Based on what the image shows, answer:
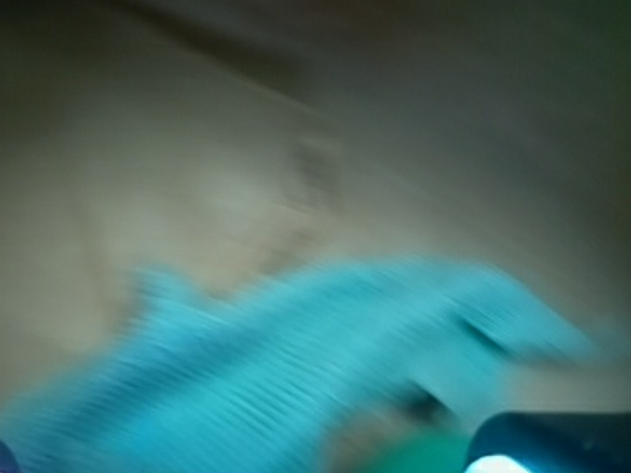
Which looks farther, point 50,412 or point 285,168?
point 285,168

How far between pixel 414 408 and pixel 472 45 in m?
0.083

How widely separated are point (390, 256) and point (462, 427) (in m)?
0.044

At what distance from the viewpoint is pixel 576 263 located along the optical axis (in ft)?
0.514

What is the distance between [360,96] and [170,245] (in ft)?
0.200

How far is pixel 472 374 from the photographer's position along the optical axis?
0.458 ft

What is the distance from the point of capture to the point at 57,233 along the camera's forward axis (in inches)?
5.00

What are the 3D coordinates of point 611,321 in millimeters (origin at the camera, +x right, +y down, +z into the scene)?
(77, 22, 156)

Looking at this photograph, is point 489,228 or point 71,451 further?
point 489,228

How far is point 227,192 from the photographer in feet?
0.461

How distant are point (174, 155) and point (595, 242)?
111 mm

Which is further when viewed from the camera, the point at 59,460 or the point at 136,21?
the point at 136,21

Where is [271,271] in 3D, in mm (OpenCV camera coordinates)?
(-10, 8, 138)

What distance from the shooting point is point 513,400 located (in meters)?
0.146

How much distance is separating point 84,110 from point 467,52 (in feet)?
0.301

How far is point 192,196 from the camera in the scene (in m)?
0.138

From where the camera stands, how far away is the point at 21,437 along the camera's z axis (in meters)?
0.100

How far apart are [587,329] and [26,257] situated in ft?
0.465

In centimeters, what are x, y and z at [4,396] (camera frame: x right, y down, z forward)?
(-6.8, 3.5, 11.4)

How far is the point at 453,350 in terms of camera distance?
0.138 m

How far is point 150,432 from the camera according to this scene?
110 millimetres
